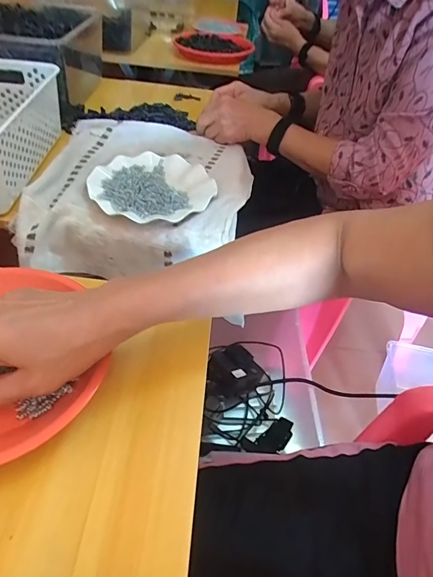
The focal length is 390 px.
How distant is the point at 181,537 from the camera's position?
0.868ft

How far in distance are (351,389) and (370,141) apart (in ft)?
2.340

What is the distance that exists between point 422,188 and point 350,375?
580 mm

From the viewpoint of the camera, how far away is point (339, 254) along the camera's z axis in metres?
0.339

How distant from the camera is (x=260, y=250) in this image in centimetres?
33.5

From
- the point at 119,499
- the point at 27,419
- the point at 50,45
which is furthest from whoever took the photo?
the point at 50,45

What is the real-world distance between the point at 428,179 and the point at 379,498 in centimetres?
52.6

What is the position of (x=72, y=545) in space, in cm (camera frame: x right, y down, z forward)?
(-9.4, 16.9, 25.6)

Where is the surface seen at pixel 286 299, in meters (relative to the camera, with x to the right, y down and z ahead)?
(0.063, 0.010, 0.354)

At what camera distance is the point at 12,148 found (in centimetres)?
53.4

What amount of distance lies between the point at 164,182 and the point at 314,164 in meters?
0.265

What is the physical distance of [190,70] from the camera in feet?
3.603

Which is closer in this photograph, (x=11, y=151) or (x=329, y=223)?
(x=329, y=223)

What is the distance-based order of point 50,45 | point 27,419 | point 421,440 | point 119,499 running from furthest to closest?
point 50,45 → point 421,440 → point 27,419 → point 119,499

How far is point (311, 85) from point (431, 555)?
1123 millimetres

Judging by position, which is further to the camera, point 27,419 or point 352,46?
point 352,46

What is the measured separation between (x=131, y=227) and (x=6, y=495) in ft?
1.140

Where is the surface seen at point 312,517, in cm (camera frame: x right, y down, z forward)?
(10.0, 23.8, 40.4)

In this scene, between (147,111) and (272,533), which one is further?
(147,111)

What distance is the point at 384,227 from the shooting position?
12.47 inches

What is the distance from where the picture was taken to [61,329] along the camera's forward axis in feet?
0.884

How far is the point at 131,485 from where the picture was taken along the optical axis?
0.927 feet

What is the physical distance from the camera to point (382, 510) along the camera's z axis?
0.398 m
